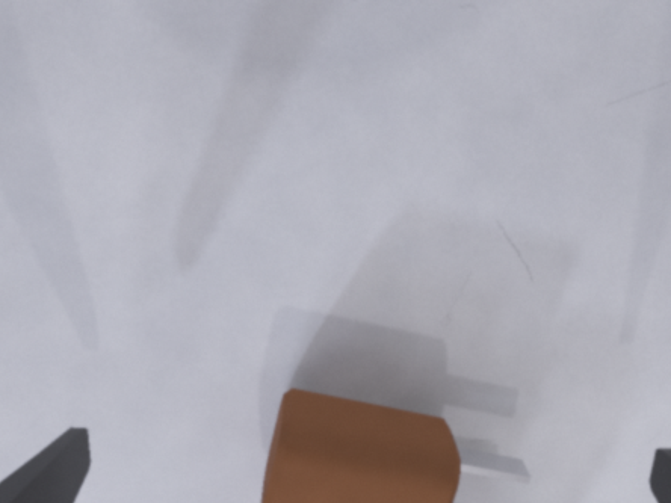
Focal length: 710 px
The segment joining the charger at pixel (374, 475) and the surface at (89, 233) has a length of 0.066 m.
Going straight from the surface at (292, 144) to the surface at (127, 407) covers 0.061 m.
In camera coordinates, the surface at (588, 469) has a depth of 0.146 m.
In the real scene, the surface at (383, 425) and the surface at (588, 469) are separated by 0.050 m, point to point.
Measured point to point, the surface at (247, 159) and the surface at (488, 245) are 0.047 m apart.
